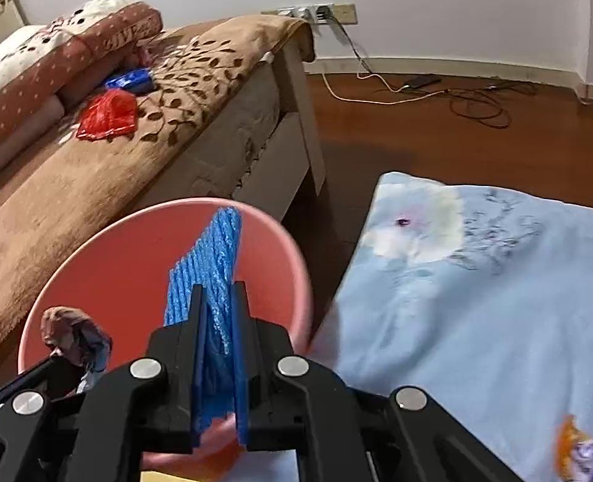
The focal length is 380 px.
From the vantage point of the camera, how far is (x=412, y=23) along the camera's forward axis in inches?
52.47

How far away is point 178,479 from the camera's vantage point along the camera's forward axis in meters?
0.360

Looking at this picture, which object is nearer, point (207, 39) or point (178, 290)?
point (178, 290)

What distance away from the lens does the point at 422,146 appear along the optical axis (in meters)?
1.166

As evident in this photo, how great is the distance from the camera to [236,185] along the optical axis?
68.3 centimetres

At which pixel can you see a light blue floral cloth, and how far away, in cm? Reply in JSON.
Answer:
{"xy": [519, 287], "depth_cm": 23.9}

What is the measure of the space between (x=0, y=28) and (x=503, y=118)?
3.172 meters

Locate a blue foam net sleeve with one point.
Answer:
[212, 269]

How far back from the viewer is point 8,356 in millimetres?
295

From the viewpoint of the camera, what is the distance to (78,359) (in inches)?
5.49

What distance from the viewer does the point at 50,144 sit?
488mm

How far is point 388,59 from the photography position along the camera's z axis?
4.818ft

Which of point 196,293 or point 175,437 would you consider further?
point 196,293

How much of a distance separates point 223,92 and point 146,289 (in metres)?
0.382

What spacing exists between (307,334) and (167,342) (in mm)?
130

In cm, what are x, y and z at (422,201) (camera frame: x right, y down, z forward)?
(10.4, -3.0, 29.8)

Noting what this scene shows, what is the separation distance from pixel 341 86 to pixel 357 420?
1.609 metres

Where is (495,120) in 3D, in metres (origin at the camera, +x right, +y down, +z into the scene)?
(0.726, -0.393, 1.175)

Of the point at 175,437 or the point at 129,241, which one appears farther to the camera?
the point at 129,241
